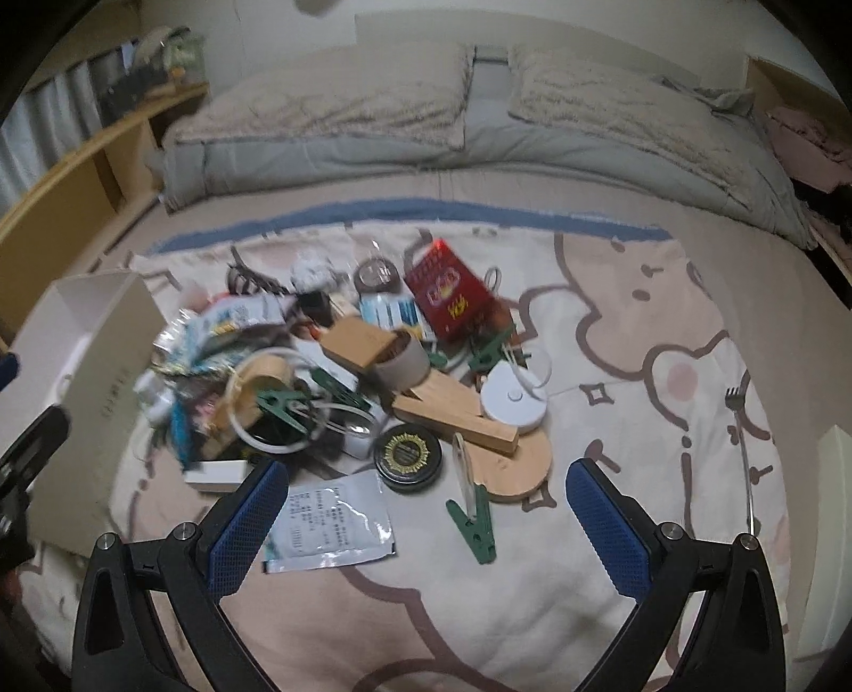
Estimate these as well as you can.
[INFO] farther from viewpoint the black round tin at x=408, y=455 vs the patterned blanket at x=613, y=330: The patterned blanket.
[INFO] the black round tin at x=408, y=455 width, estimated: 1.7 inches.
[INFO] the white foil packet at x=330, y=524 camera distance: 7.4 inches.
